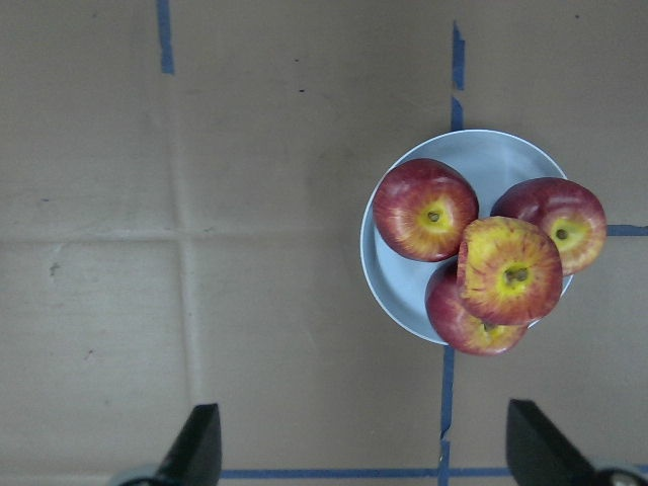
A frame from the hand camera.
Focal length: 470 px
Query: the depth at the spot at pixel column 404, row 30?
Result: 14.7 in
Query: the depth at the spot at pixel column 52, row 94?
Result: 15.1 in
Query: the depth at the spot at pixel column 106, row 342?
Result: 16.9 in
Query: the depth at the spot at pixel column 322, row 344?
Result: 16.9 in
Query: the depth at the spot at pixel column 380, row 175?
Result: 15.7 in
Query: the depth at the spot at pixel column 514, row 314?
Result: 11.1 in
